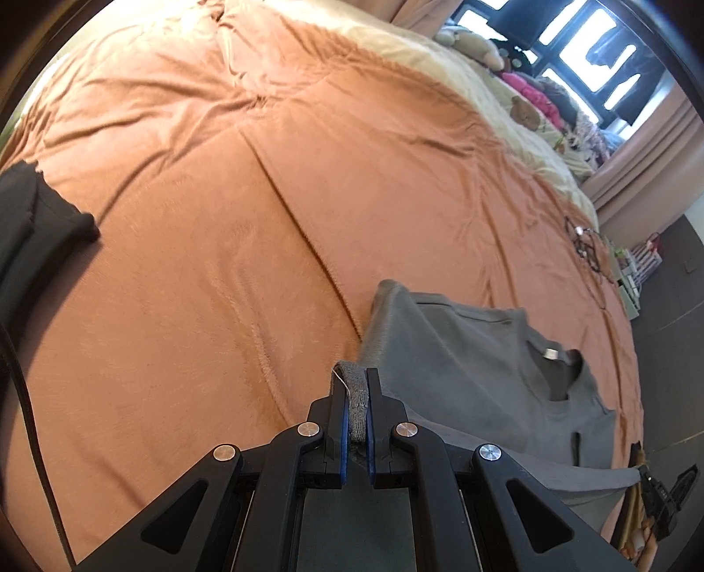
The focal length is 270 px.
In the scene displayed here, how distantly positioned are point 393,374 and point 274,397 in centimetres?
7.8

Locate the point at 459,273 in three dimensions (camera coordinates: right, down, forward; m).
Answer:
(0.122, -0.036, 0.291)

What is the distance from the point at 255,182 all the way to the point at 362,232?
11.9 centimetres

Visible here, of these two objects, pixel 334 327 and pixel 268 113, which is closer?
pixel 334 327

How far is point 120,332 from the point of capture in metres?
0.13

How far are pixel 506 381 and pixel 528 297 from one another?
0.17 meters

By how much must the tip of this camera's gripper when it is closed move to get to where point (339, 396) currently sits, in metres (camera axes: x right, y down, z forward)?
(-0.005, -0.001, -0.033)

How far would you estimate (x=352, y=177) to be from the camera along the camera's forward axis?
0.29 m

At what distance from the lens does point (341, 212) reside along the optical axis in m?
0.26

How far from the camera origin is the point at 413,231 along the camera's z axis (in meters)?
0.29

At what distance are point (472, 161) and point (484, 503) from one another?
1.922 ft

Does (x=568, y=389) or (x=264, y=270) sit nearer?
(x=264, y=270)

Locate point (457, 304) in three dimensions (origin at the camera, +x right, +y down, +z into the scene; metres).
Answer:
(0.099, -0.001, 0.243)

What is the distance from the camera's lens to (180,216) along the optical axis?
0.19 m

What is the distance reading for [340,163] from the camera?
30.0 cm

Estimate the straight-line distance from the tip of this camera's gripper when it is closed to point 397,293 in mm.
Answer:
81

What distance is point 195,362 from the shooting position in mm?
150

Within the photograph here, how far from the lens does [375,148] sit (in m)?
0.35

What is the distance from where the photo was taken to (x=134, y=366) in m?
0.13

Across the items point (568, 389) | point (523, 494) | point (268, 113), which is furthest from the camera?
point (268, 113)

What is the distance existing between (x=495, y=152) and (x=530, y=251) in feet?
1.04

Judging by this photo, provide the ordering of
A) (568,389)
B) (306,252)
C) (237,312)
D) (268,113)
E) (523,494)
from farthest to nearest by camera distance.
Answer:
(268,113) > (568,389) > (306,252) > (237,312) > (523,494)

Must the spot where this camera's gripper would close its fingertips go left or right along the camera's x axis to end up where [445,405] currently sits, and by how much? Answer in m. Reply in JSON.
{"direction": "right", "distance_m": 0.070}

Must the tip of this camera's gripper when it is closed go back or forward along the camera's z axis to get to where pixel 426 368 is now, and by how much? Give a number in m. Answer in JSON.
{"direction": "forward", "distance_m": 0.061}

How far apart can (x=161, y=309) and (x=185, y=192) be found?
0.12m

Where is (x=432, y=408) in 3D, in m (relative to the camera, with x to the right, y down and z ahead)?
(0.058, 0.075, 0.181)
